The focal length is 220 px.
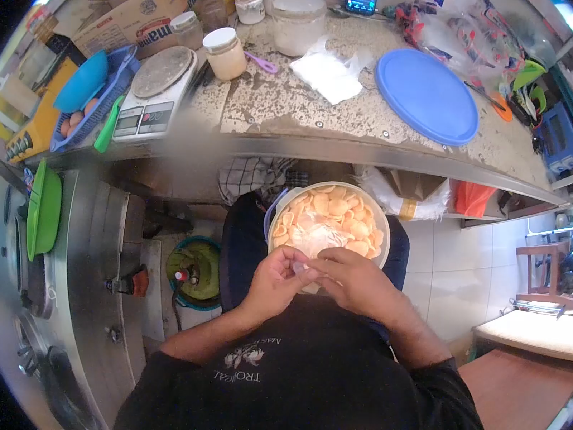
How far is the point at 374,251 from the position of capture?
43.3 cm

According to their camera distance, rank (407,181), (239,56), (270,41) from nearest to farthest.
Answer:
(239,56) → (270,41) → (407,181)

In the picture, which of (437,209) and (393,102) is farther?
(437,209)

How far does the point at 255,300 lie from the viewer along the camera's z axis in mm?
310

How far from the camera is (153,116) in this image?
30.3cm

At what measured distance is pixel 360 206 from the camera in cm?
45.0

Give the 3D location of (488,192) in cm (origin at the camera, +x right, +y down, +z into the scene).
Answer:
(74.2, -8.3, 56.1)

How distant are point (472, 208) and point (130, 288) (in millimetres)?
1213

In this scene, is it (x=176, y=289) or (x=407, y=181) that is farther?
(x=176, y=289)

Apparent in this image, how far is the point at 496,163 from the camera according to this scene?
0.950ft

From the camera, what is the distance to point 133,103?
305mm

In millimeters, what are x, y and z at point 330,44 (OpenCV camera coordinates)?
(80, -338, 338)

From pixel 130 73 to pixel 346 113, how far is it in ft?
1.50

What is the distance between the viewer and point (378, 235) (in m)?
0.43

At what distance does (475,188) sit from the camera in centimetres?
58.3

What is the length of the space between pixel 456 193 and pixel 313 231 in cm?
63.2

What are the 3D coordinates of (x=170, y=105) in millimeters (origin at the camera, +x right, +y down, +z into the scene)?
(-196, -180, 300)

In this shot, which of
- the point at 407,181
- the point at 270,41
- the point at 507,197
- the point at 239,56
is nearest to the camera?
the point at 239,56

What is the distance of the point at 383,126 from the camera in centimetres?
30.5

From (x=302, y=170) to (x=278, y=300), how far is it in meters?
0.50

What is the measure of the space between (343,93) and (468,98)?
30.1 centimetres

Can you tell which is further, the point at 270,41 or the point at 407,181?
the point at 407,181

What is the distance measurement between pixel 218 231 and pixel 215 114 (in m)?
0.49
